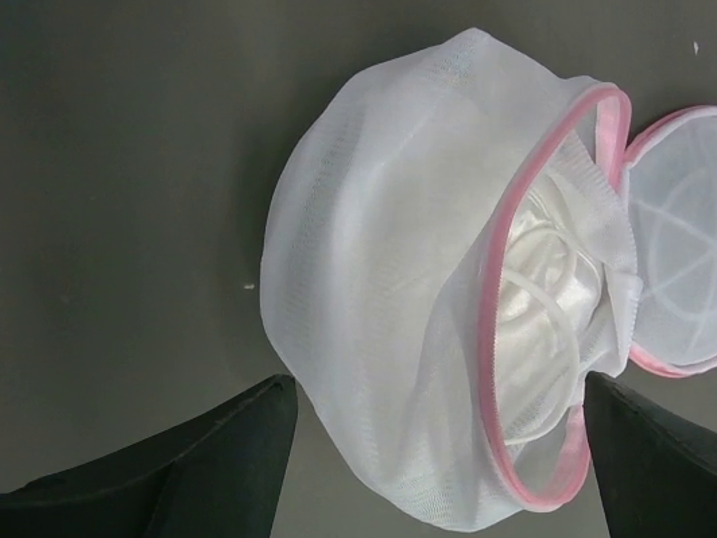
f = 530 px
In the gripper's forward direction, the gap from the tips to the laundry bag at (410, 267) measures 6 cm.
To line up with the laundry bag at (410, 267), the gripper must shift left.
